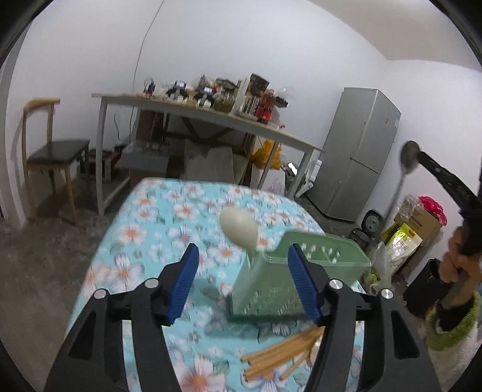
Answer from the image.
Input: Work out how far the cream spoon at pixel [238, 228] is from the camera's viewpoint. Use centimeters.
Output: about 21 centimeters
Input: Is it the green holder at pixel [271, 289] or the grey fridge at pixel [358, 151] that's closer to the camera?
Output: the green holder
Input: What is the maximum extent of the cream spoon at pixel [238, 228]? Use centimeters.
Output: about 6 centimeters
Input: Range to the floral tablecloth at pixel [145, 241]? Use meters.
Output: about 0.30 meters
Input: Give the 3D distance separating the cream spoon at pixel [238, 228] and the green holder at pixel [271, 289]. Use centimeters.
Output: about 8 centimeters
